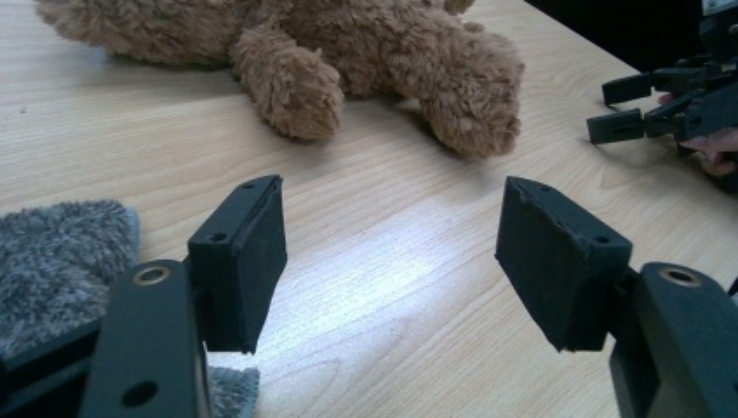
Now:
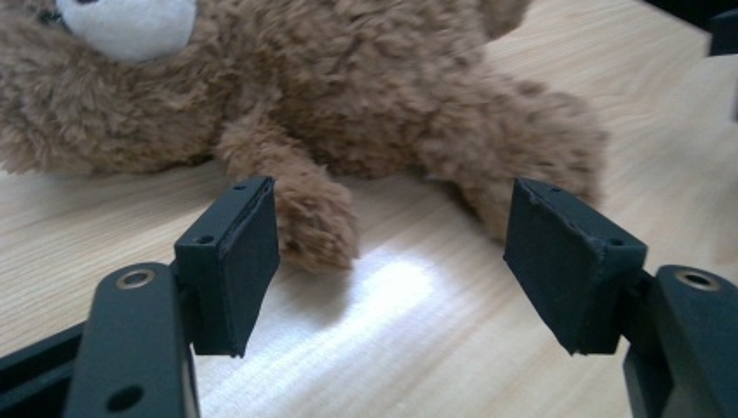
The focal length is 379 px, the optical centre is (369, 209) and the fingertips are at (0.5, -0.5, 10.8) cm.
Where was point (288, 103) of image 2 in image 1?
[296, 14]
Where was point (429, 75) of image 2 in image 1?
[402, 3]
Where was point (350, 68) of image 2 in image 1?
out of view
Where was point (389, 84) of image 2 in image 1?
[373, 5]
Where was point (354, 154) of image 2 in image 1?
[341, 63]
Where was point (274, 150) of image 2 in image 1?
[283, 45]
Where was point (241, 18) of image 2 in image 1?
out of view
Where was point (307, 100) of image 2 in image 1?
[312, 12]
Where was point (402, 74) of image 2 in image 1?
[383, 1]
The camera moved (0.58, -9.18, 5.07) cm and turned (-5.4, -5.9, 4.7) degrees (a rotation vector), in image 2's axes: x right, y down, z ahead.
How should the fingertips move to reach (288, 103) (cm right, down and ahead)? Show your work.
In image 1: (296, 14)
Lens distortion: small
Corrected for the turn = (296, 14) rotated by (5.4, 5.9, -4.7) degrees = (315, -24)
Shift in y = -24 - 103 = -127 px
Pixels from centre = -24 - 209 = -233 px
Depth = (focal length × move down - pixels from centre × move ahead) / shift = (379 × (-9.18) - (-233) × 5.07) / (-127) = (-3479.22 - (-1181.31)) / (-127) = -2297.91 / (-127) = 18.1 cm
Right of the camera = (x - centre x) × depth / focal length = (288 - 369) × 18.1 / 379 = -3.9 cm
Down from the camera = (y - centre y) × depth / focal length = (103 - 209) × 18.1 / 379 = -5.1 cm
From the fingertips = (right, down, depth) - fingertips = (-3.9, -5.1, 18.1) - (0.5, -0.5, 10.8) = (-4.4, -4.6, 7.3) cm
Between the fingers? no
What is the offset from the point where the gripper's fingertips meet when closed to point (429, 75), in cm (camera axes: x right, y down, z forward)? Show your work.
In image 1: (402, 3)
Lens distortion: small
Corrected for the turn = (402, 3) rotated by (5.4, 5.9, -4.7) degrees = (425, -53)
Shift in y = -53 - 75 = -128 px
Pixels from centre = -53 - 209 = -262 px
Depth = (focal length × move down - pixels from centre × move ahead) / shift = (379 × (-9.18) - (-262) × 5.07) / (-128) = (-3479.22 - (-1328.34)) / (-128) = -2150.88 / (-128) = 16.8 cm
Right of the camera = (x - centre x) × depth / focal length = (429 - 369) × 16.8 / 379 = 2.7 cm
Down from the camera = (y - centre y) × depth / focal length = (75 - 209) × 16.8 / 379 = -5.9 cm
From the fingertips = (right, down, depth) - fingertips = (2.7, -5.9, 16.8) - (0.5, -0.5, 10.8) = (2.2, -5.4, 6.0) cm
Between the fingers? no
